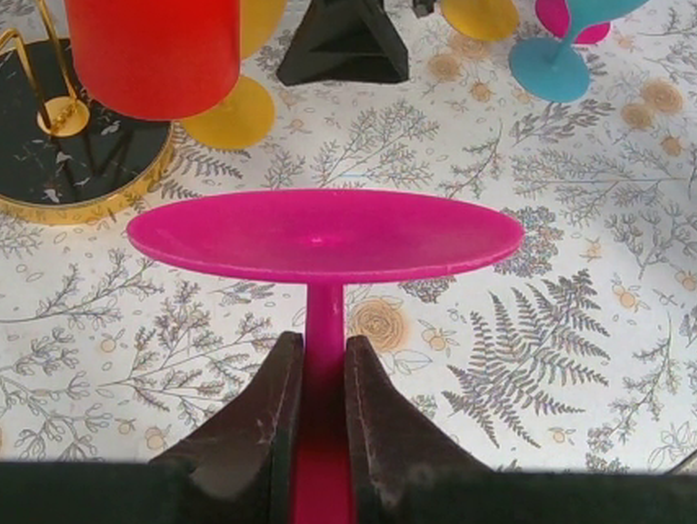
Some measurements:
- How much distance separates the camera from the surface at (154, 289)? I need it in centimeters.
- 42.1 centimeters
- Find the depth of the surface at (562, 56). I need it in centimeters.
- 57.6 centimeters
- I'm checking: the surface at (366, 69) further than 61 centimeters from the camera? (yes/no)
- No
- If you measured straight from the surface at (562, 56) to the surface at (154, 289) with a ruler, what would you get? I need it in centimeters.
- 41.2 centimeters
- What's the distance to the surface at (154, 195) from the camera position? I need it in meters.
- 0.453 meters
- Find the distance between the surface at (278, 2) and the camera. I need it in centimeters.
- 36.3 centimeters
